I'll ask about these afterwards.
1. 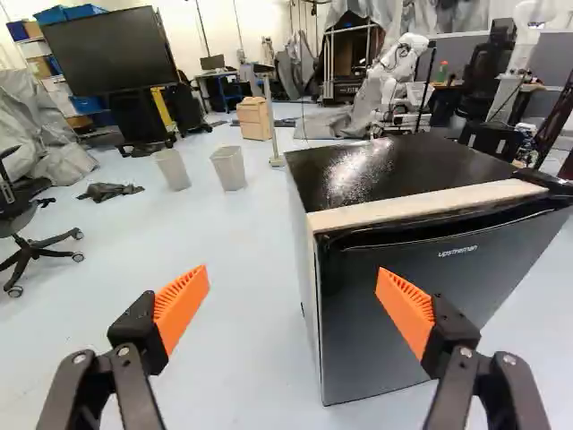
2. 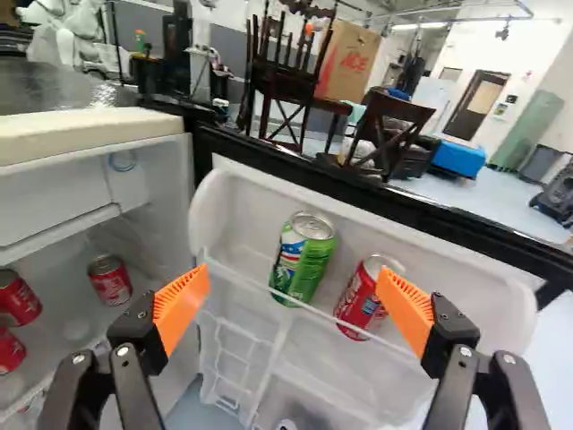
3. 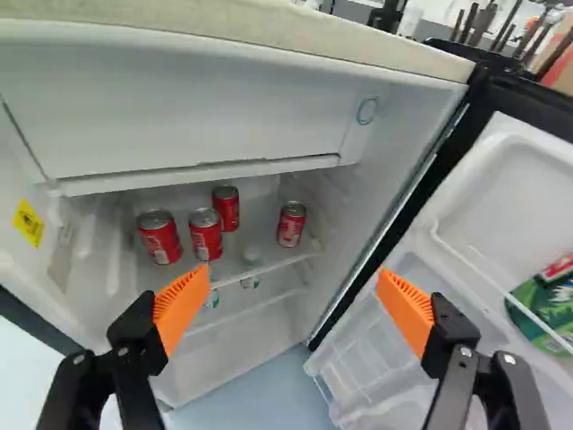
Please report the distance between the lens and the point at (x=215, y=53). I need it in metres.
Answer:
0.11 m
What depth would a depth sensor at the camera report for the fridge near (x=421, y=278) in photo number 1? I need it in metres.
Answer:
0.39 m
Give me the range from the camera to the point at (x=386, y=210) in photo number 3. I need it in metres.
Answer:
0.35 m
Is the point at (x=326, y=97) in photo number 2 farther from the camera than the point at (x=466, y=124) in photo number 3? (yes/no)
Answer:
yes
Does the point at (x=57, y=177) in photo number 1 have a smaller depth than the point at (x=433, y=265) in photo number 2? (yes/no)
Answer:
no
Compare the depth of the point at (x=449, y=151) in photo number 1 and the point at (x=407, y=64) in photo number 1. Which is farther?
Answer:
the point at (x=407, y=64) in photo number 1
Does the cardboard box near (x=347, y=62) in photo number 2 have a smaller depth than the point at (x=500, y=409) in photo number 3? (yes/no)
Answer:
no
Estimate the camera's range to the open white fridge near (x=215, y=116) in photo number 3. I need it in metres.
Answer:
0.21 m
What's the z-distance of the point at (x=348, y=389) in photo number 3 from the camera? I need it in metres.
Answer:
0.47 m
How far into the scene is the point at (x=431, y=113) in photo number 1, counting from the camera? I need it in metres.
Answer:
2.41 m
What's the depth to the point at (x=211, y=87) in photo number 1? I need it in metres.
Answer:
5.71 m
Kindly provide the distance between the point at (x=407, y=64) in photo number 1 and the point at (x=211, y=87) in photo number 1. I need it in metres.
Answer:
5.51 m
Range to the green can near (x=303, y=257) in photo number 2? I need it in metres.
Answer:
0.23 m
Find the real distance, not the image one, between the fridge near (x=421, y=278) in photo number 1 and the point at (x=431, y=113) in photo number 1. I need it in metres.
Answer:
2.77 m
